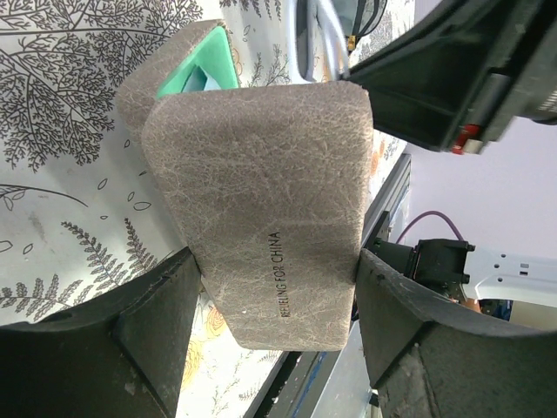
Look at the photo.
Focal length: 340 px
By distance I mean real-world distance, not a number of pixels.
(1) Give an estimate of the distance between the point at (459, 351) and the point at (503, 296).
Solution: About 45.8 centimetres.
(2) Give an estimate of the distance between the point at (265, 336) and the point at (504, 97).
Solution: About 17.5 centimetres.
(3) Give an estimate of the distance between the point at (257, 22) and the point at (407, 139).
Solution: About 12.3 centimetres.
